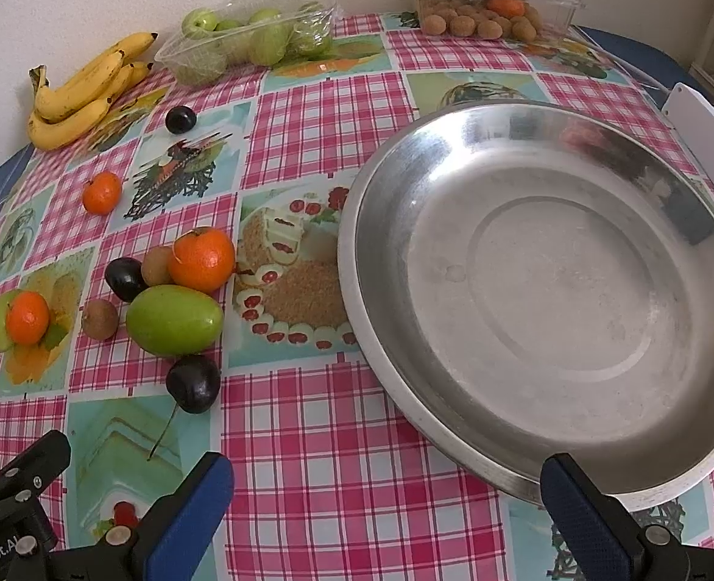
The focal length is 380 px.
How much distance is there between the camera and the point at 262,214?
22.4 cm

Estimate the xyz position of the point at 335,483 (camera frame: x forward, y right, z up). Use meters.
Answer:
(0.143, -0.010, -0.081)

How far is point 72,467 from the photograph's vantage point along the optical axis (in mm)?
159

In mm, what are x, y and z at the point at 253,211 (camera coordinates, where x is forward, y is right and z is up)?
(226, -65, 51)

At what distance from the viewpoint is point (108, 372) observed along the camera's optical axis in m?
0.186

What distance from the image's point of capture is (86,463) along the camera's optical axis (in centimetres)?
15.9

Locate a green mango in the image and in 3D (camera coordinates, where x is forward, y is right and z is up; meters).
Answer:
(173, 320), at (0.160, -0.086, -0.011)

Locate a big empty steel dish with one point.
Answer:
(545,297)

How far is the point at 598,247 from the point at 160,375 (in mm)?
256

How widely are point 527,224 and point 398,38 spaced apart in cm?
28.5

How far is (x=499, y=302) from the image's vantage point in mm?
175

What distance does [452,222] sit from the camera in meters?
0.201

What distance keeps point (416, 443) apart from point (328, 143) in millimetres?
203

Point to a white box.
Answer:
(713, 139)

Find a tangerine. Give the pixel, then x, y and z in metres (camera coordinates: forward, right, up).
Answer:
(203, 259), at (0.177, -0.077, 0.018)

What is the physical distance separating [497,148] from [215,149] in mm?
207

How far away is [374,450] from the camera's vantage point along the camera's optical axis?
149 millimetres

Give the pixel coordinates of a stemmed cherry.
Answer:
(194,383)

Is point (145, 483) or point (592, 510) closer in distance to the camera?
point (592, 510)

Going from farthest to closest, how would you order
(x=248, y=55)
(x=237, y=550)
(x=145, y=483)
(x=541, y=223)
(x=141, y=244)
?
(x=248, y=55), (x=141, y=244), (x=541, y=223), (x=145, y=483), (x=237, y=550)

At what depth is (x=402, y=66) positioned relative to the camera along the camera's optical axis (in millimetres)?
291

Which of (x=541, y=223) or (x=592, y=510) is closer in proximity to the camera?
(x=592, y=510)
